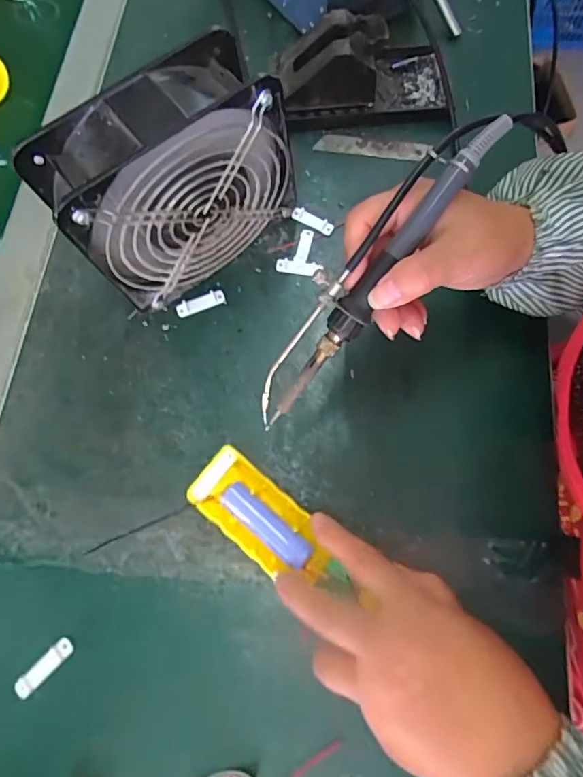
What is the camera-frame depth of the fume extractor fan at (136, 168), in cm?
35.1
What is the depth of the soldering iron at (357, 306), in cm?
28.1
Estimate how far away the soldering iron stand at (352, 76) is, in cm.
44.5
